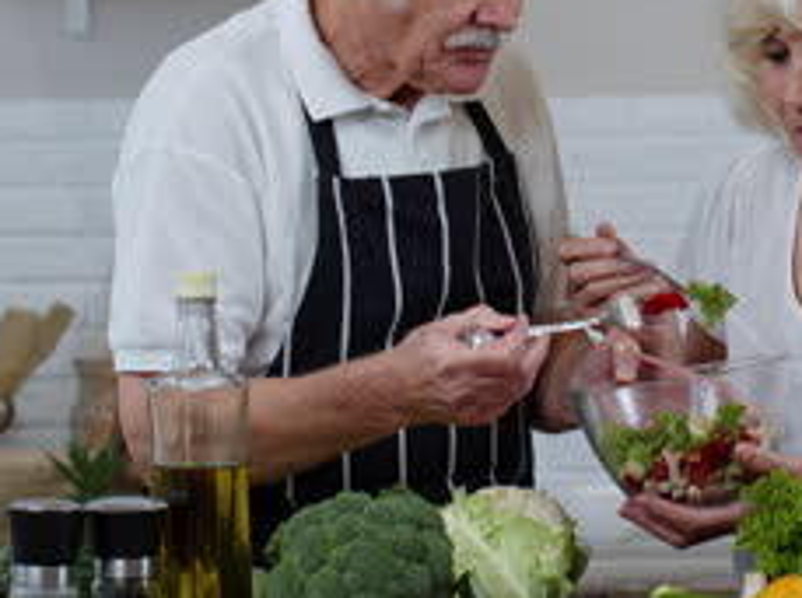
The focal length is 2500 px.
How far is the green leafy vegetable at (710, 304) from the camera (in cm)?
256.1
